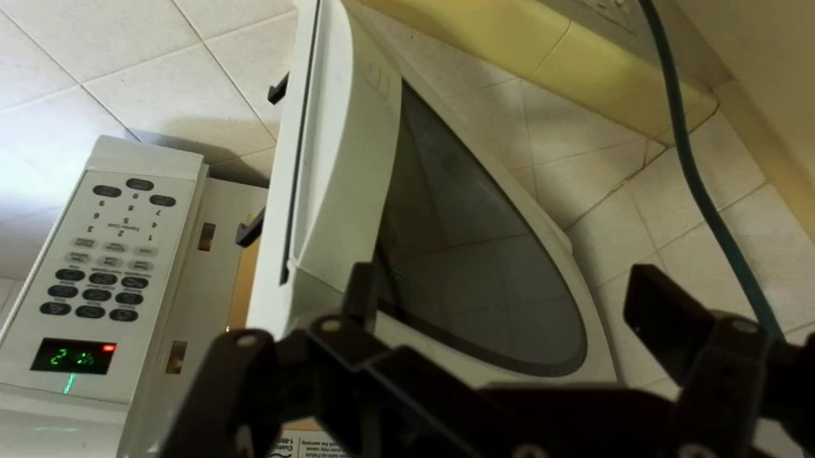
**Question:** the small display at <73, 358>, width
Answer in inches.
**Answer:** Around 0.8 inches

**Question:** Tell me the distance from the viewpoint to the button panel at <105, 277>. Answer in inches.
**Answer:** Around 12.1 inches

